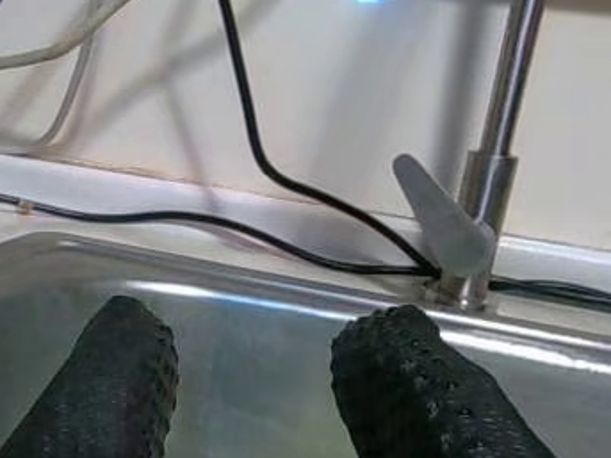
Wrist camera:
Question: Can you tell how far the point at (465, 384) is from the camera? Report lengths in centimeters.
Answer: The camera is 8.0 centimeters from the point at (465, 384).

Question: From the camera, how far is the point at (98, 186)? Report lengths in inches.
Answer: 19.7 inches or so.

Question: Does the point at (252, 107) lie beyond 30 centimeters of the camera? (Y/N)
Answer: Y

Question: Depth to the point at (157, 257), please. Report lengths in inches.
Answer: The camera is 16.6 inches from the point at (157, 257).

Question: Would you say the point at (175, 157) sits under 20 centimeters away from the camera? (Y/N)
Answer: N

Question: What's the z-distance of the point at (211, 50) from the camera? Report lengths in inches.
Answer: The point at (211, 50) sits about 19.1 inches away.

